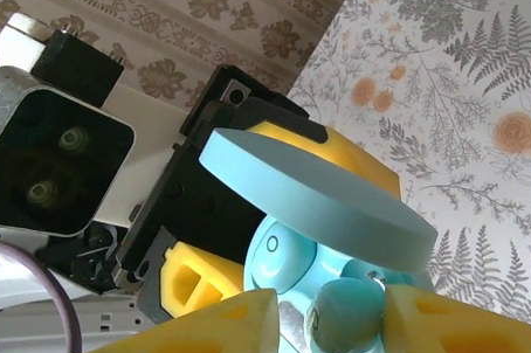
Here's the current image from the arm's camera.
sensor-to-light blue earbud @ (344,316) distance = 3.5 in
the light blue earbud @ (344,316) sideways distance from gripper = right: 0.1 in
